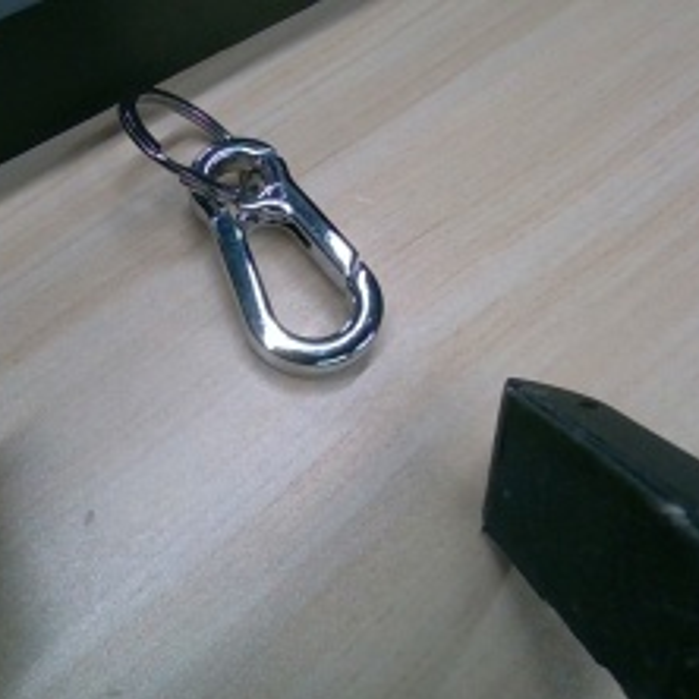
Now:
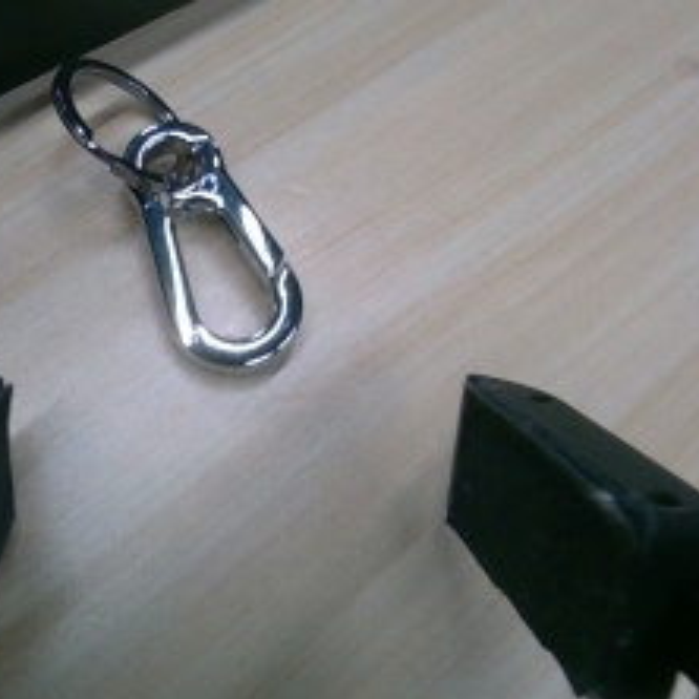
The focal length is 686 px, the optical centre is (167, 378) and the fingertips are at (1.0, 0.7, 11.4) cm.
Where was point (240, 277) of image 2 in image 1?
[313, 283]
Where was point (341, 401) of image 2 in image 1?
[432, 399]
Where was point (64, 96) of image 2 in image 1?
[133, 117]
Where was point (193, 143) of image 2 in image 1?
[257, 156]
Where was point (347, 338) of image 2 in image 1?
[431, 337]
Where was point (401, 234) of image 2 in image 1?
[472, 235]
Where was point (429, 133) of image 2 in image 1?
[489, 142]
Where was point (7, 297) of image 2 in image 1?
[80, 313]
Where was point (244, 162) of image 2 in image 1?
[306, 176]
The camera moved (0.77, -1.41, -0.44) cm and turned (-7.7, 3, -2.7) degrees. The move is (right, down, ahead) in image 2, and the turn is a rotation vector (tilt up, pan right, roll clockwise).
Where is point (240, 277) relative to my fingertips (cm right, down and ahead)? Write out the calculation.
Same point in image 1: (313, 283)
Lens distortion: small
Corrected for the turn = (313, 283) rotated by (7.7, -3, 2.7) degrees = (286, 195)
Parallax in y = 195 - 277 = -82 px
Pixels from centre = 195 - 378 = -183 px
Depth = (focal length × move down - pixels from centre × move ahead) / parallax = (686 × (-1.41) - (-183) × (-0.44)) / (-82) = (-967.26 - 80.52) / (-82) = -1047.78 / (-82) = 12.8 cm
Right of the camera = (x - centre x) × depth / focal length = (240 - 167) × 12.8 / 686 = 1.4 cm
Down from the camera = (y - centre y) × depth / focal length = (277 - 378) × 12.8 / 686 = -1.9 cm
From the fingertips = (right, down, depth) - fingertips = (1.4, -1.9, 12.8) - (1.0, 0.7, 11.4) = (0.4, -2.6, 1.4) cm
Would closing now pinch that exact spot? no
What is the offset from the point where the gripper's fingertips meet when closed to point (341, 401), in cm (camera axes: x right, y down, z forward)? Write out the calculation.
Same point in image 1: (432, 399)
Lens distortion: small
Corrected for the turn = (432, 399) rotated by (7.7, -3, 2.7) degrees = (393, 319)
Parallax in y = 319 - 401 = -82 px
Pixels from centre = 319 - 378 = -59 px
Depth = (focal length × move down - pixels from centre × move ahead) / parallax = (686 × (-1.41) - (-59) × (-0.44)) / (-82) = (-967.26 - 25.96) / (-82) = -993.22 / (-82) = 12.1 cm
Right of the camera = (x - centre x) × depth / focal length = (341 - 167) × 12.1 / 686 = 3.1 cm
Down from the camera = (y - centre y) × depth / focal length = (401 - 378) × 12.1 / 686 = 0.4 cm
From the fingertips = (right, down, depth) - fingertips = (3.1, 0.4, 12.1) - (1.0, 0.7, 11.4) = (2.1, -0.3, 0.7) cm
Would closing now pinch that exact spot? maybe
